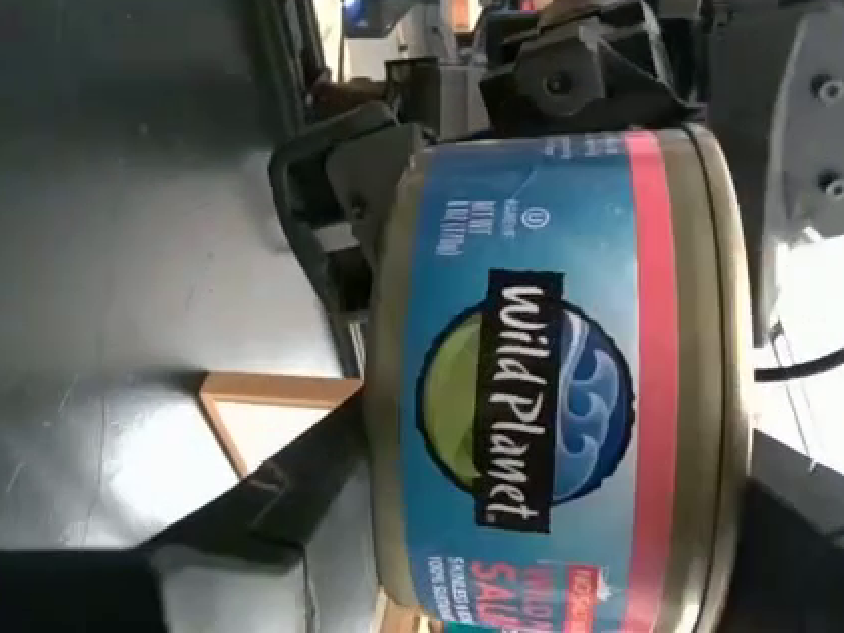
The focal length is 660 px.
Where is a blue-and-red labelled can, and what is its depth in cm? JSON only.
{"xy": [559, 366], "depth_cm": 7.8}
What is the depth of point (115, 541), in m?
0.341
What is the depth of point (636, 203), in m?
0.083
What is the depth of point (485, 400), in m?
0.079
